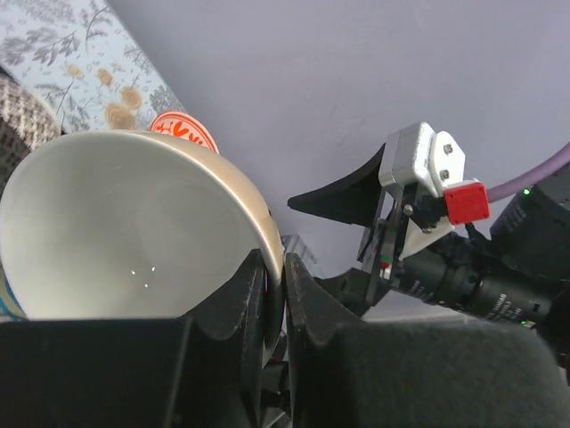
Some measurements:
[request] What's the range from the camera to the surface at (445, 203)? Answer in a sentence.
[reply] The image puts the surface at (445, 203) at a depth of 181 mm.
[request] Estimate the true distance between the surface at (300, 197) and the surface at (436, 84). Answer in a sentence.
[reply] The segment joining the surface at (300, 197) and the surface at (436, 84) has a length of 261 mm.
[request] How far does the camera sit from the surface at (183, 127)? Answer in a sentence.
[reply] From where the picture was taken, the surface at (183, 127) is about 465 mm away.
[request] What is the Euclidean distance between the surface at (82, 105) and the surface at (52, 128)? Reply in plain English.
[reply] Straight-line distance, the surface at (82, 105) to the surface at (52, 128): 159 mm.
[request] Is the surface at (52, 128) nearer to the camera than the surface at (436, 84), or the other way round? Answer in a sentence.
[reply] Comparing the surface at (436, 84) and the surface at (52, 128), the smaller distance from the camera belongs to the surface at (52, 128).
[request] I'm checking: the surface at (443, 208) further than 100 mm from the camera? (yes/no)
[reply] yes
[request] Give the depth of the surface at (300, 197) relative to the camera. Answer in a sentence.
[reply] From where the picture was taken, the surface at (300, 197) is about 340 mm away.
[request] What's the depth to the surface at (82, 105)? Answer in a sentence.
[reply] The surface at (82, 105) appears at a camera distance of 401 mm.
